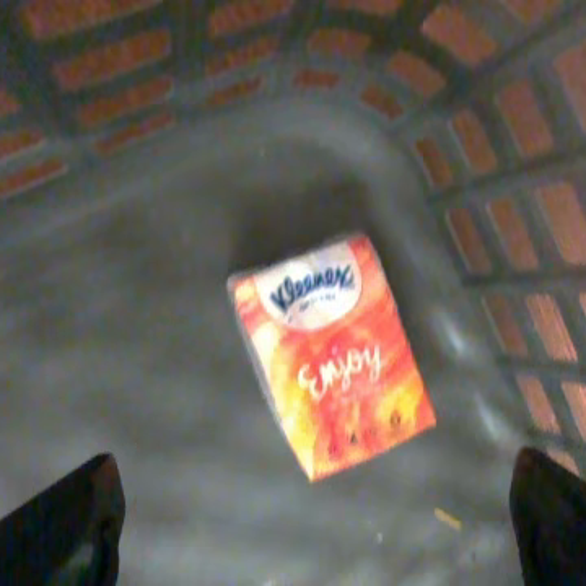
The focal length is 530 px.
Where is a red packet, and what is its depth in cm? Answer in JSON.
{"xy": [316, 311], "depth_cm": 17.6}
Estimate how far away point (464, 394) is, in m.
0.222
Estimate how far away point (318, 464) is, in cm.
17.9
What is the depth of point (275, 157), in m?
0.195
